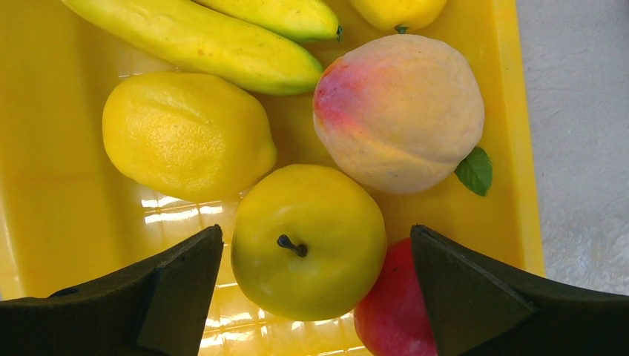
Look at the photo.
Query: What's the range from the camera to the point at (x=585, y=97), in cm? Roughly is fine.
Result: 21 centimetres
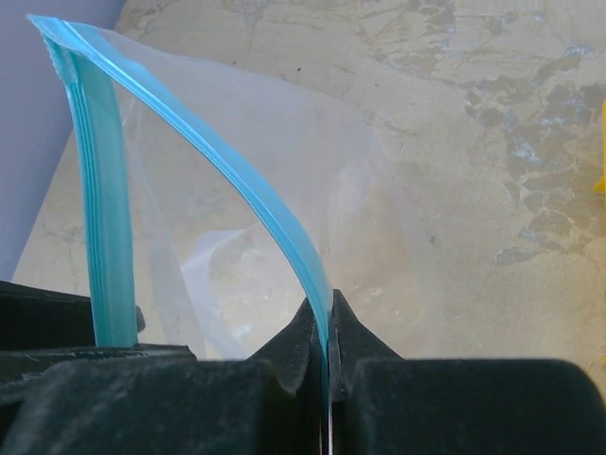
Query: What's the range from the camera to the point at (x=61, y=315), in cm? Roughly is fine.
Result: 14 centimetres
